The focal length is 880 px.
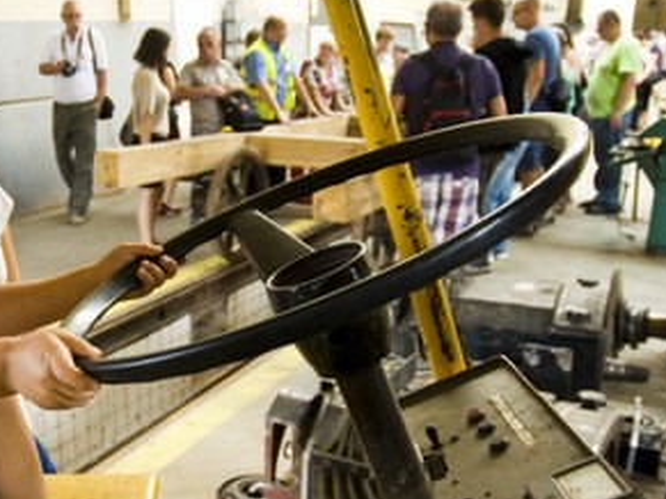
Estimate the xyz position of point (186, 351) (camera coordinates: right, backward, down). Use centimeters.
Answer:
(-16, -95, 11)

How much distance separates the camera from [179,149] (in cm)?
410

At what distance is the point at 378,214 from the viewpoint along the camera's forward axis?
517 cm

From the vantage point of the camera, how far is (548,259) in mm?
6572

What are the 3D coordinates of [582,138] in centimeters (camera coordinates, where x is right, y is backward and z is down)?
(32, -124, -14)

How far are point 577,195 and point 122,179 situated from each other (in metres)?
6.84

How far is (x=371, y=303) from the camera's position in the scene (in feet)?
3.13

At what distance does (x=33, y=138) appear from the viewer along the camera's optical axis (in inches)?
255

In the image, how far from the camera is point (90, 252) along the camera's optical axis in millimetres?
5358

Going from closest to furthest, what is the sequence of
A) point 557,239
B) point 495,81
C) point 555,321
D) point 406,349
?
point 555,321, point 406,349, point 495,81, point 557,239

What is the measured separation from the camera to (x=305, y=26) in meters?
11.1

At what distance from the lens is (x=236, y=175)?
4834mm

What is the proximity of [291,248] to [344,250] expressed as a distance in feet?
0.28

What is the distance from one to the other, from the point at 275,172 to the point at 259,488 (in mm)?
3434

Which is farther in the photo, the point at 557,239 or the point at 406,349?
the point at 557,239

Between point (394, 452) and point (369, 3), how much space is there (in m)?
11.5

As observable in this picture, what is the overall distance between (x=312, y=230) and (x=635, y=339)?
6.56ft

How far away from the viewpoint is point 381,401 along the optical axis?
1.19m

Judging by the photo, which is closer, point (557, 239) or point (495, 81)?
point (495, 81)

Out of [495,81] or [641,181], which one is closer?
[495,81]

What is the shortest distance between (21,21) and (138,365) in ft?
19.6

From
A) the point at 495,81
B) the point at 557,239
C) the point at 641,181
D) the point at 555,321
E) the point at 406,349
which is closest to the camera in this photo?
the point at 555,321

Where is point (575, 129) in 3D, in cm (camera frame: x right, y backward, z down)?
(32, -127, -16)
